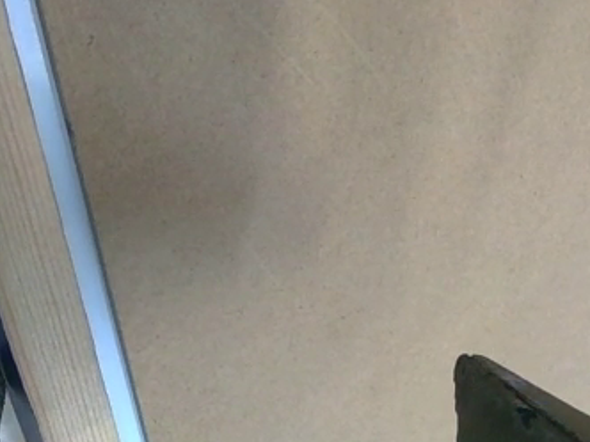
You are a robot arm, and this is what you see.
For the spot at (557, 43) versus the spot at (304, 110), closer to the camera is the spot at (304, 110).
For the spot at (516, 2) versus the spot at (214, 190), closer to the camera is the spot at (214, 190).
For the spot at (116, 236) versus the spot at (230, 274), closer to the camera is the spot at (116, 236).
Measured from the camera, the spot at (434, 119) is 8 in away.
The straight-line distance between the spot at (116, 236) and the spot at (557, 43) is 5 in.
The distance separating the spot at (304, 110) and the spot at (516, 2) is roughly 3 in.
